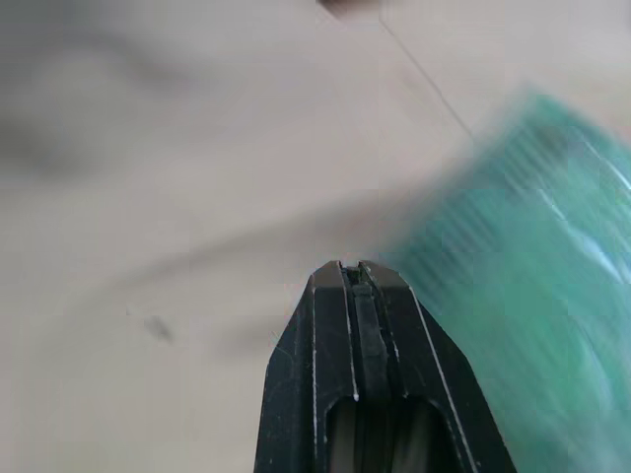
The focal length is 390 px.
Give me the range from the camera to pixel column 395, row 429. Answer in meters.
0.060 m.
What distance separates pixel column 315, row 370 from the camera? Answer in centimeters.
6.1 cm.
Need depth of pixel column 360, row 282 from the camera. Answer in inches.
3.3 in.
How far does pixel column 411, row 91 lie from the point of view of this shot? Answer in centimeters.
25.0 cm.
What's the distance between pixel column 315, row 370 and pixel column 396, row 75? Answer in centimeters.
23.9 cm.
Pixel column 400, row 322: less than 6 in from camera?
Yes.
